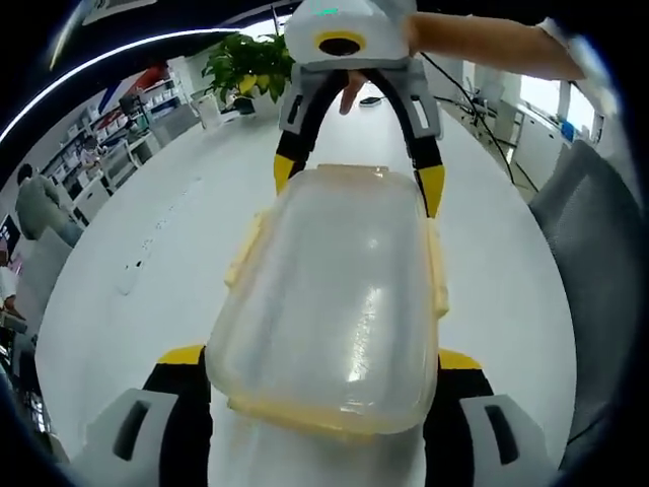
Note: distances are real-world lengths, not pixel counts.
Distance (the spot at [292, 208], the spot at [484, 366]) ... 189 mm
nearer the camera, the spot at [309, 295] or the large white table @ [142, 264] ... the spot at [309, 295]
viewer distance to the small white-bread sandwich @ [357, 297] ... not found
